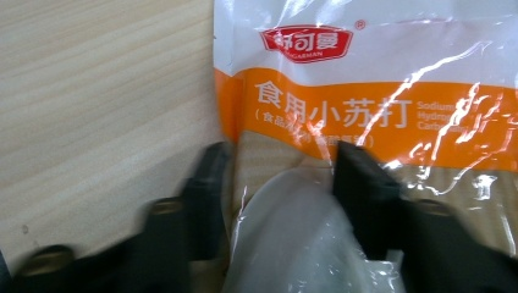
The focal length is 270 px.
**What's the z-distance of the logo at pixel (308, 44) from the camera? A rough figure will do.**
11 cm

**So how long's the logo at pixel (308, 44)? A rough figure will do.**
3 cm

